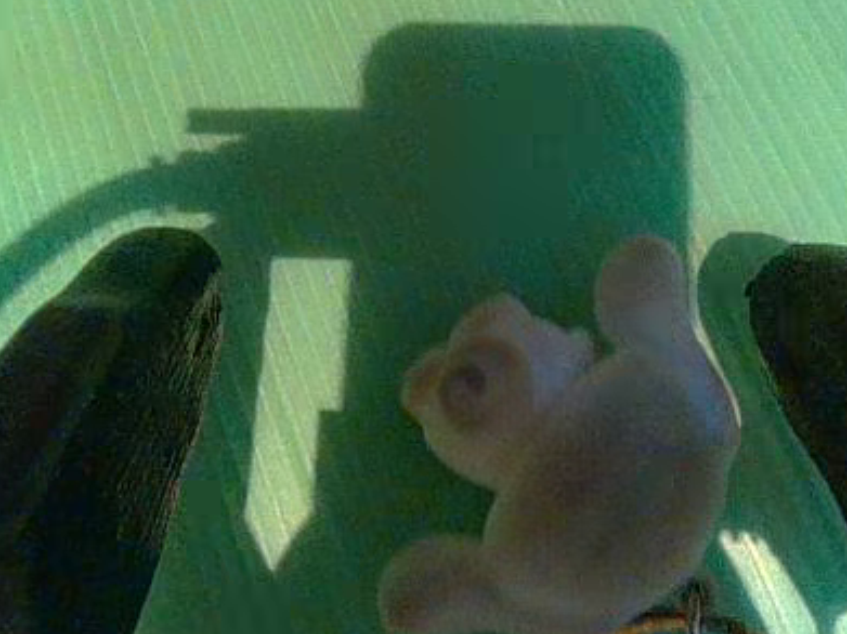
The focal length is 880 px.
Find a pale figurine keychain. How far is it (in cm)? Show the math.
Location: (605, 451)
Edges: (386, 567), (727, 477)
Size in pixels = √((727 - 386)² + (567 - 477)²) = 353 px
True size ≈ 4.2 cm
Depth = focal length · true size / size in pixels = 880 · 4.2 / 353 = 10.5 cm
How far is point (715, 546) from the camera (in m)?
0.105
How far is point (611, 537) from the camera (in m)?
0.094
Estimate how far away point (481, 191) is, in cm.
12.2
